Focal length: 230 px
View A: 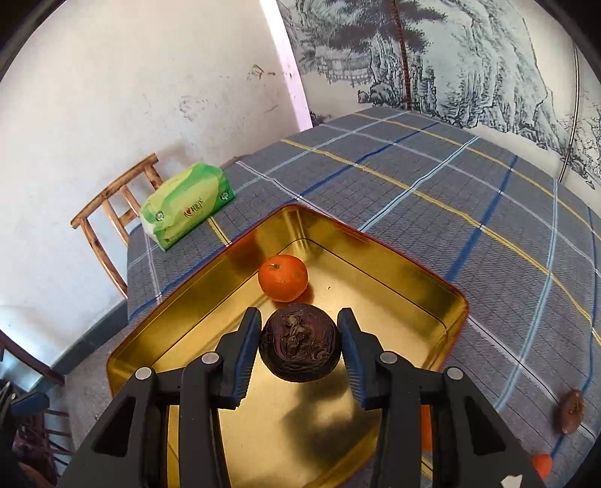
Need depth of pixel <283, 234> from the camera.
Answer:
22.7 cm
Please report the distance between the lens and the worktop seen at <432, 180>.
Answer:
27.0 cm
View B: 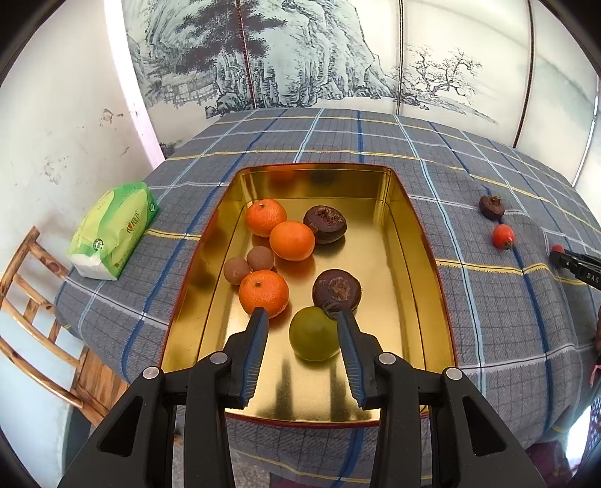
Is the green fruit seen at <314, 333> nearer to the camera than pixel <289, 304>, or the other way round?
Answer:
the green fruit seen at <314, 333>
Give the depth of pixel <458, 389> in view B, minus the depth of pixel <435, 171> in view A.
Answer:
-23.1 cm
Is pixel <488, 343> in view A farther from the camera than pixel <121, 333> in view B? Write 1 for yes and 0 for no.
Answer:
0
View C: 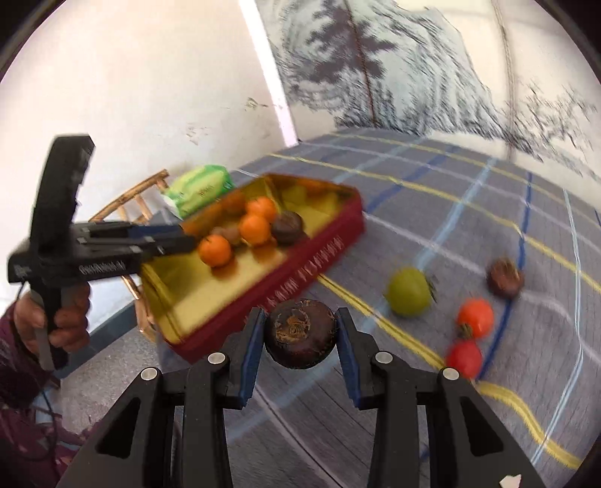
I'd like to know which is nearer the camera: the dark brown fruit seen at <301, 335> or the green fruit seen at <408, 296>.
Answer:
the dark brown fruit
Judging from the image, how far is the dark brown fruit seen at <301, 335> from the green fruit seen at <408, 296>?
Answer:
9.6 cm
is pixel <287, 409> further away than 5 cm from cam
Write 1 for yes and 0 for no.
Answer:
1
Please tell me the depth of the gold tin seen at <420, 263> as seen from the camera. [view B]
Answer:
17.0 cm
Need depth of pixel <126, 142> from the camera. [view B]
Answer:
70.2 cm
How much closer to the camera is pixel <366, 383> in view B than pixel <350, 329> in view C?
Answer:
3.0 cm
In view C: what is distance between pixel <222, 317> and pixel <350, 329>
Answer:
9.8 cm
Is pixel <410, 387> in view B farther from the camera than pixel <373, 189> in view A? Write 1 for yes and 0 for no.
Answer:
0
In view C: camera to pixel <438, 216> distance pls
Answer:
25.5 cm
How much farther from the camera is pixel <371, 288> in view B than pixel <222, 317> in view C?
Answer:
3.8 cm
